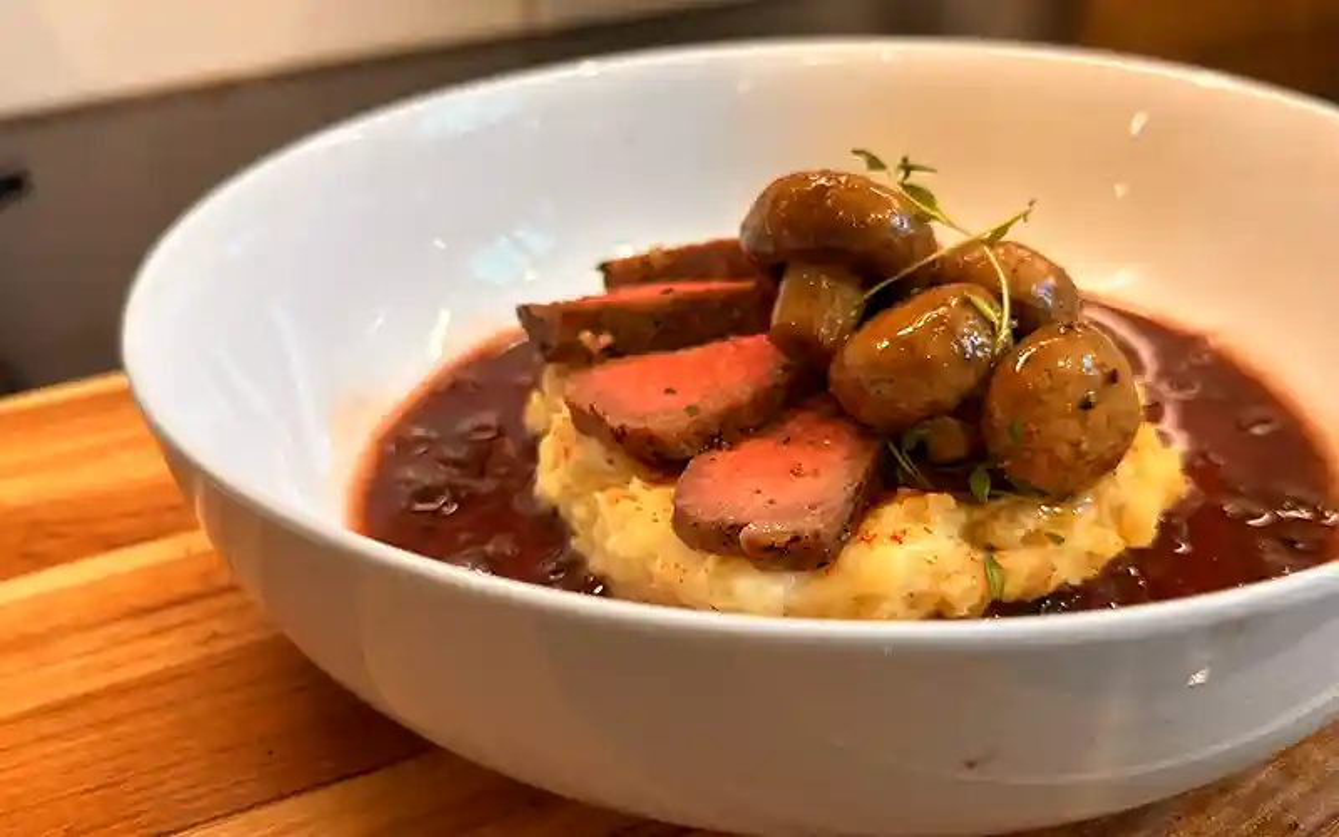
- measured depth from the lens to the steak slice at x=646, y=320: 44 centimetres
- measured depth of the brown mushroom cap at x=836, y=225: 40 centimetres
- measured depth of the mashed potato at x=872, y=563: 37 centimetres
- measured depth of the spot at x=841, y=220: 40 centimetres
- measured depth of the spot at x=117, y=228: 56 centimetres
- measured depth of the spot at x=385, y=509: 42 centimetres
